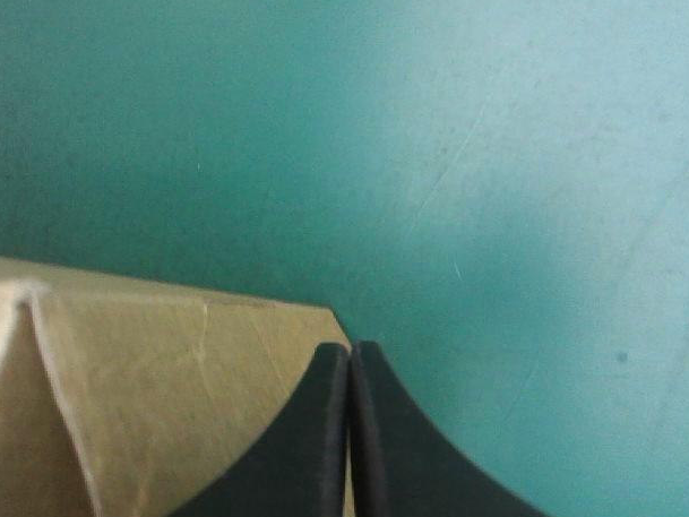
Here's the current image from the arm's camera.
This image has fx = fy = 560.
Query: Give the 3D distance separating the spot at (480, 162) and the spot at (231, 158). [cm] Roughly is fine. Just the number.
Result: 12
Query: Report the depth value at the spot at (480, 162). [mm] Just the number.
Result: 247
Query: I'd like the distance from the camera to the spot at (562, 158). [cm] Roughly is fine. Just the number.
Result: 24
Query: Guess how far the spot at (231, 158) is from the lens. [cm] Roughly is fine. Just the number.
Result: 28
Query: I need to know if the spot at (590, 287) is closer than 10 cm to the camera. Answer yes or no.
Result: no
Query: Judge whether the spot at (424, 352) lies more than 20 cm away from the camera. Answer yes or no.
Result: yes
